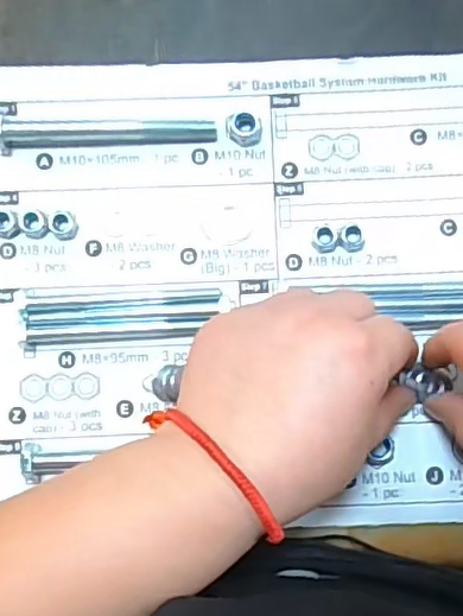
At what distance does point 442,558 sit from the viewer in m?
0.330

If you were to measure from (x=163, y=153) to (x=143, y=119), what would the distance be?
21 mm

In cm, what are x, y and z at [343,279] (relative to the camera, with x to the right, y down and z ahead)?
(5.8, -1.4, 34.2)

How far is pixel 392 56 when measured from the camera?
1.172 feet

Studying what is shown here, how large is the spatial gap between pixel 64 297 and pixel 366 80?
0.192 m

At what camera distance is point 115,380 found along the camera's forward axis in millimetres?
341

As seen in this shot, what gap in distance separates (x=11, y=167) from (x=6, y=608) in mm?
222

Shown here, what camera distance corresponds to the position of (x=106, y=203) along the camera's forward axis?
0.355 metres

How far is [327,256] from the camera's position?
0.343m

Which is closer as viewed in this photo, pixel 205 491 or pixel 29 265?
pixel 205 491

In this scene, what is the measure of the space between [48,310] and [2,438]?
0.068m

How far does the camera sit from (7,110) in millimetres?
362

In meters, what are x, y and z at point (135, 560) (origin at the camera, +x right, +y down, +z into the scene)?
(-0.034, 0.089, 0.231)

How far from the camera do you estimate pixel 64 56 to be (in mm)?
373

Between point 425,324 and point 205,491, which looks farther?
point 425,324

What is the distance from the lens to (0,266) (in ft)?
1.148

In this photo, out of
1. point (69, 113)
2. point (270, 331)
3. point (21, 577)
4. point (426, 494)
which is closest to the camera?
point (21, 577)

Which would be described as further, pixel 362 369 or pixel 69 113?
pixel 69 113

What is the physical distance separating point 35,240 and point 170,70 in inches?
4.48

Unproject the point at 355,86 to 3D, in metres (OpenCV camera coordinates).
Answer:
(0.065, -0.115, 0.356)

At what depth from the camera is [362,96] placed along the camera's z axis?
1.164 ft

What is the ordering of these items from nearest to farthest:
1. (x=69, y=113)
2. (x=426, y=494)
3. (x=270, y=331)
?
(x=270, y=331), (x=426, y=494), (x=69, y=113)

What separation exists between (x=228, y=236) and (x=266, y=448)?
13.7 centimetres
